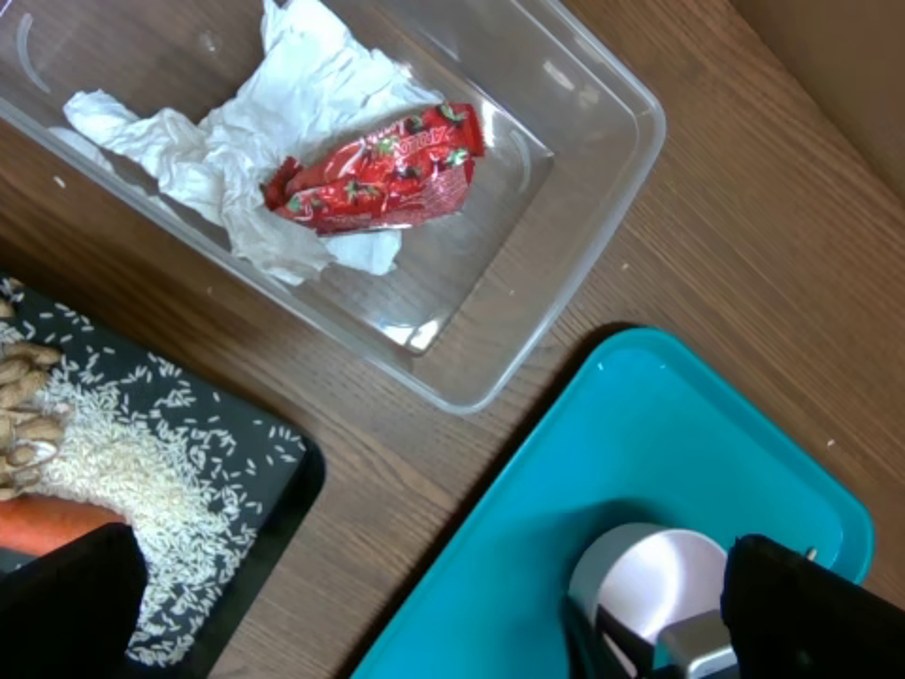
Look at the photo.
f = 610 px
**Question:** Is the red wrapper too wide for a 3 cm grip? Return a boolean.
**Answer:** true

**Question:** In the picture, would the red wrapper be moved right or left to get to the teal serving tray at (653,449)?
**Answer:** right

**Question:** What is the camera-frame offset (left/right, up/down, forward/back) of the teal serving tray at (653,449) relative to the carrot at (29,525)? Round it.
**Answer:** right 37 cm; up 2 cm; forward 11 cm

